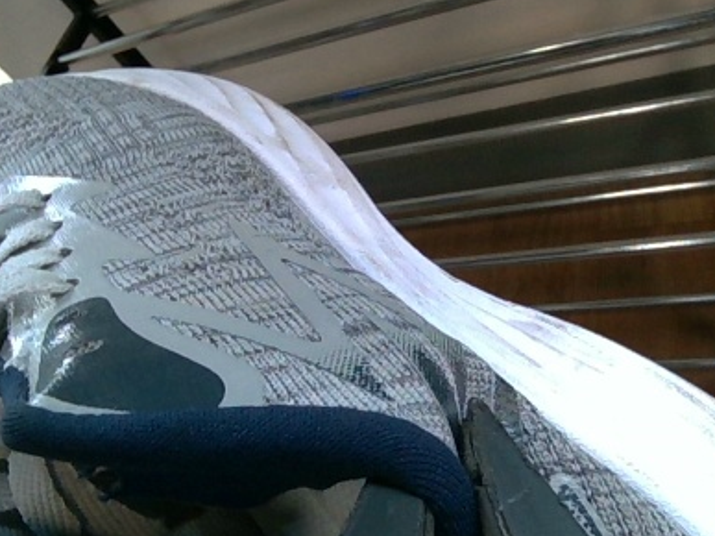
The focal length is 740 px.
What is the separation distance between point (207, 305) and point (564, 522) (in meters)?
0.07

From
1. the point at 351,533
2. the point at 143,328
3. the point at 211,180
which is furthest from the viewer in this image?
the point at 211,180

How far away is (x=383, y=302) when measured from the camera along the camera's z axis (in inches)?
4.66

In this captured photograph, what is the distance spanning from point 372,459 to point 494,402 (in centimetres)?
3.2

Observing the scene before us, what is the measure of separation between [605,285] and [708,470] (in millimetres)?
563

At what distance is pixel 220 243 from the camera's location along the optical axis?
137 mm

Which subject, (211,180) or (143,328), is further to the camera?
(211,180)

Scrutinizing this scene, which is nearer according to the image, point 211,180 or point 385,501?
point 385,501

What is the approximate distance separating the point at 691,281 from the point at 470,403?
0.59 meters

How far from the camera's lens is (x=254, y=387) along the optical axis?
0.315 ft

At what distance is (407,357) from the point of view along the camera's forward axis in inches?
3.96

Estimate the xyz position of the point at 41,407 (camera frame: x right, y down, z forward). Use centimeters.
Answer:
(-4.1, 1.8, 9.7)

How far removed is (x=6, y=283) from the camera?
13.0cm

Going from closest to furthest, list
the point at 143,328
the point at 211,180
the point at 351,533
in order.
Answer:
1. the point at 351,533
2. the point at 143,328
3. the point at 211,180

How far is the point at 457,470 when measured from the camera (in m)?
0.08

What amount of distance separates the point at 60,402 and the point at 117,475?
15 millimetres

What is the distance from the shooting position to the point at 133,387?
9.9cm

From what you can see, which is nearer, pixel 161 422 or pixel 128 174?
pixel 161 422

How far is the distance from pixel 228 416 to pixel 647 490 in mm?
61

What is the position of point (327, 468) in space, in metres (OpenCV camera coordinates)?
(-0.003, 0.022, 0.080)

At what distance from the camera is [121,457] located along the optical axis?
85 millimetres

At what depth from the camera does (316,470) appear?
3.16 inches

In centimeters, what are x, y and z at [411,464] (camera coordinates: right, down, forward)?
(0.6, 2.1, 7.8)
